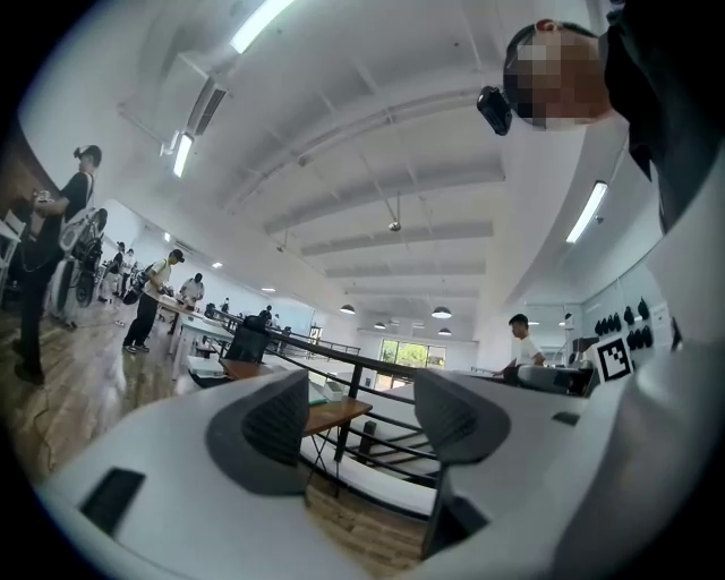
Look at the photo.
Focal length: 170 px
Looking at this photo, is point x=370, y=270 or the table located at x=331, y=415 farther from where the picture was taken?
point x=370, y=270

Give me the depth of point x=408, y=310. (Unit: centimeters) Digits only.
658.7

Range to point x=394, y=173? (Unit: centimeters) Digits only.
241.3

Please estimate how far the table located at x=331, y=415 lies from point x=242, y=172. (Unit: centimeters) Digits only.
388.7

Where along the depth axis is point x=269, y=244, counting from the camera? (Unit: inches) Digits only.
176.9

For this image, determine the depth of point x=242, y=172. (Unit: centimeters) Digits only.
245.6

